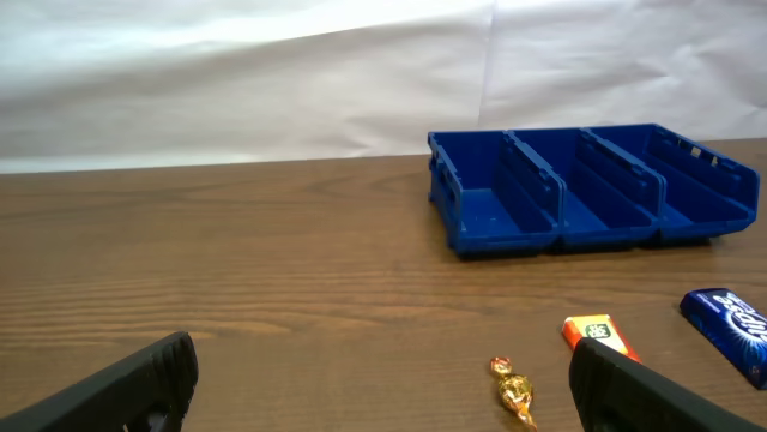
1. How far apart are the jaw tips and the blue pack at pixel column 725, row 318?
A) 9.9 cm
B) 18.0 cm
C) 32.7 cm
C
2. Along the approach vector, what's the offset from the TCP to the gold-wrapped candy at pixel column 515, row 388?
A) 17.6 cm
B) 27.0 cm
C) 7.4 cm
D) 11.4 cm
D
3. In this wrist-cam shot, is the gold-wrapped candy at pixel column 515, row 388 on the left or the right side of the fingers?
A) right
B) left
A
4. How far is it, along the gripper's heading, from the fingertips to the blue three-bin tray at pixel column 627, row 166?
A) 33.0 cm
B) 69.4 cm
A
5. Lateral offset direction of the blue three-bin tray at pixel column 627, row 166 relative to the TCP: left or right?
A) right
B) left
A
